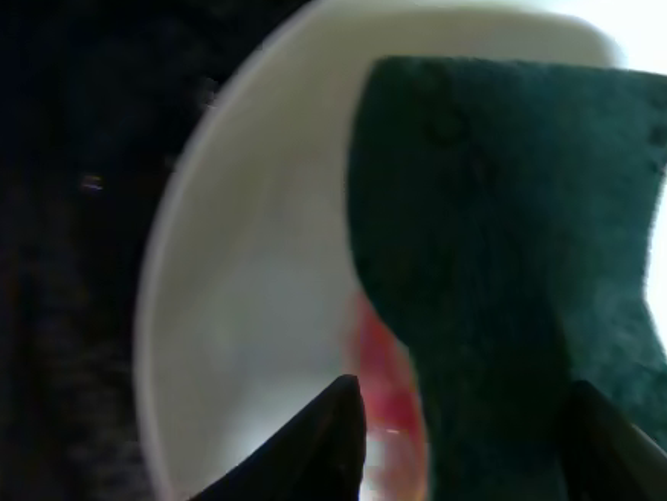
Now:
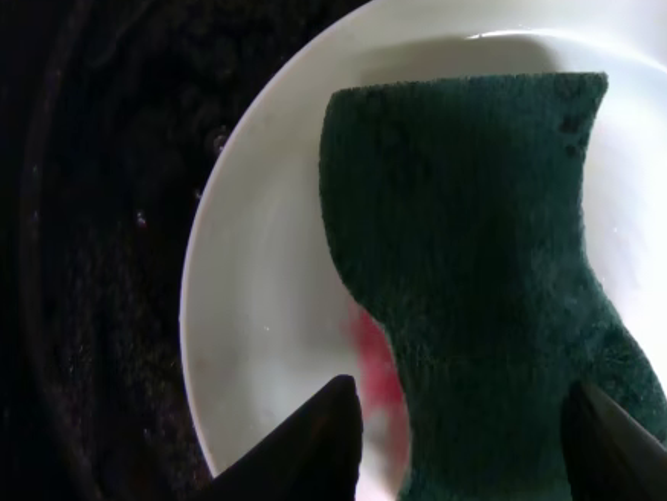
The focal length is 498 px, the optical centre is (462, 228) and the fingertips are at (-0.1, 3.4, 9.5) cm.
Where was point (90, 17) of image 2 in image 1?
out of view
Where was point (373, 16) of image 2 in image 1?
out of view
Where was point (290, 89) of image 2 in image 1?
[307, 47]
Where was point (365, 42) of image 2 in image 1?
out of view
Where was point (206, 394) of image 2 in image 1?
[171, 417]
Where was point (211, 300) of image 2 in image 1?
[184, 302]
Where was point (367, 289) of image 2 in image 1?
[396, 307]
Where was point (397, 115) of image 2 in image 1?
[459, 98]
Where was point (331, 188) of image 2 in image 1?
[363, 179]
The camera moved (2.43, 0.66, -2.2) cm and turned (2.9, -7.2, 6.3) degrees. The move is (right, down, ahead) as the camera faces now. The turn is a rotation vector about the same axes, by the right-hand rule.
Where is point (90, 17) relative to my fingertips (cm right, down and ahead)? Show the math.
Match in image 1: out of view, so can't triangulate
Depth by eye ~ 15.2 cm
Right of the camera ~ -11.5 cm
Down from the camera ~ -6.5 cm
From the fingertips = (right, down, depth) - fingertips = (-11.5, -6.5, 15.2) - (-0.1, 3.4, 9.5) = (-11.4, -9.9, 5.7) cm
Between the fingers? no
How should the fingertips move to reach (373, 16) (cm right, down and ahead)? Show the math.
Match in image 1: out of view, so can't triangulate
Depth by eye ~ 13.5 cm
Right of the camera = (x - centre x) * depth / focal length = (373 - 462) * 13.5 / 498 = -2.4 cm
Down from the camera = (y - centre y) * depth / focal length = (16 - 228) * 13.5 / 498 = -5.7 cm
From the fingertips = (right, down, depth) - fingertips = (-2.4, -5.7, 13.5) - (-0.1, 3.4, 9.5) = (-2.3, -9.1, 4.0) cm
Between the fingers? no
